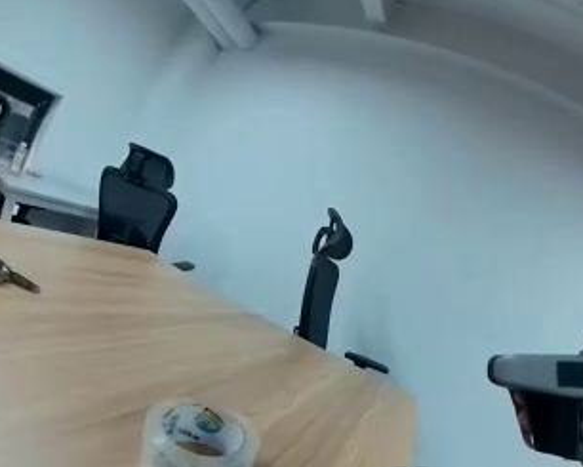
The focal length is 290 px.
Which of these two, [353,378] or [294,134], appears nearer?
[353,378]

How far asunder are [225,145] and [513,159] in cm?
191.5

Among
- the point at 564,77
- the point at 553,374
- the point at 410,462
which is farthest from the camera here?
the point at 564,77

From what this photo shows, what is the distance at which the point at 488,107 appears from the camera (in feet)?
4.985

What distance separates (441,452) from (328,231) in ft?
4.481

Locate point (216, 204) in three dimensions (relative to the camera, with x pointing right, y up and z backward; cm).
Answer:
(-52.1, 20.4, -214.9)

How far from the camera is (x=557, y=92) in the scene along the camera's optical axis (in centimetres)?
126.6

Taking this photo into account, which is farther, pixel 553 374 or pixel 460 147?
pixel 460 147

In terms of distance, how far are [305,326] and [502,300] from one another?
3.555ft

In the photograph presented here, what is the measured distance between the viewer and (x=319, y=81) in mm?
2067

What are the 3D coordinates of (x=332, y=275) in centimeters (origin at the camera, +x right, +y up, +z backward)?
(17.3, -17.9, -125.8)

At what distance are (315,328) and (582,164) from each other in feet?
5.890

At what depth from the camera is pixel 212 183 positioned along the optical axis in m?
2.212

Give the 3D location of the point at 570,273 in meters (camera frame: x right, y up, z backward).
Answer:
(1.473, -0.118, -1.073)

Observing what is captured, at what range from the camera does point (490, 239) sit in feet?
4.337

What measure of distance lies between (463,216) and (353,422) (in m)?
1.375

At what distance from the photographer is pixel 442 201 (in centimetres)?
149.0

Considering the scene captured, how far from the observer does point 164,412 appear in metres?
0.246

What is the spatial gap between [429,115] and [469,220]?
72.2 centimetres

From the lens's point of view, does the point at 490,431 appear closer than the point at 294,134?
Yes

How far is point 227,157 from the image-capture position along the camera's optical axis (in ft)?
7.260

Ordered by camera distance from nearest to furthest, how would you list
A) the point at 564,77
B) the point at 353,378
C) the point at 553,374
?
the point at 553,374, the point at 353,378, the point at 564,77

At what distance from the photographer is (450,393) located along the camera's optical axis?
1200 millimetres
